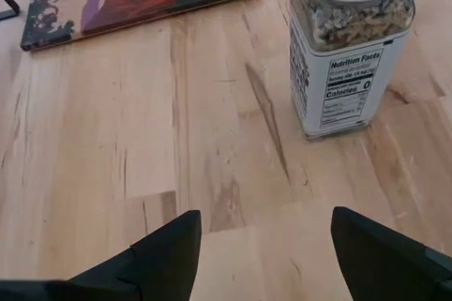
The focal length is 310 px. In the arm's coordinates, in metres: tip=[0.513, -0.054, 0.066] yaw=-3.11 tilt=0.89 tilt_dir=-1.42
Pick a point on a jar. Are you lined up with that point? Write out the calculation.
Jar: at (348, 56)
Where the gripper would land, going straight down: (277, 264)
Error right in the picture ≈ 0.038 m
Error up in the picture ≈ 0.068 m
Picture right, in the arm's axes = (cos(yaw), sin(yaw)) = (cos(-3.11), sin(-3.11)) = (-1.000, -0.032)
Picture up, in the arm's axes = (-sin(yaw), cos(yaw)) = (0.032, -1.000)
Move = error right × picture right + error up × picture up = 0.038 × (-1.000, -0.032) + 0.068 × (0.032, -1.000) = (-0.036, -0.069) m
Goal = tip + move = (0.513, -0.054) + (-0.036, -0.069) = (0.477, -0.123) m
Distance to move = √((-0.036)² + (-0.069)²) = 0.078 m
Lined up (within 0.02 m)? 0.078 ≥ 0.02, so no
